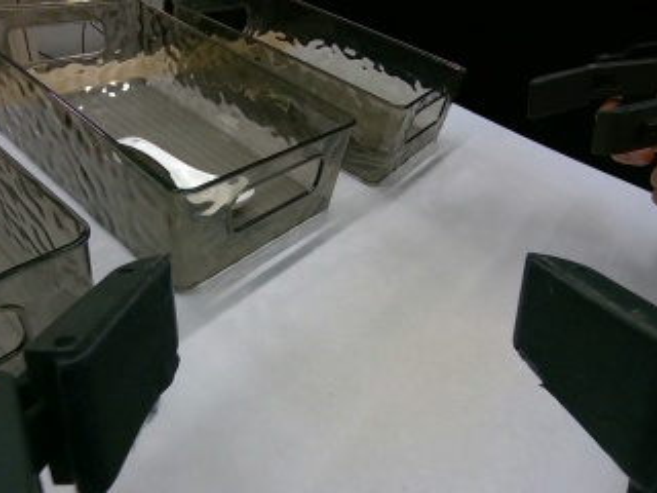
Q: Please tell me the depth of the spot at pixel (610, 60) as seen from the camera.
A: 295 millimeters
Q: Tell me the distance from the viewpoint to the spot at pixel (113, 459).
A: 68 millimeters
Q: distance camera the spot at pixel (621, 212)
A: 467 millimeters
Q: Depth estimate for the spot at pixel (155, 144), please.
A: 365 millimeters
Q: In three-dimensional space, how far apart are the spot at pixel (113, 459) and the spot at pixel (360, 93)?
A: 330 millimeters
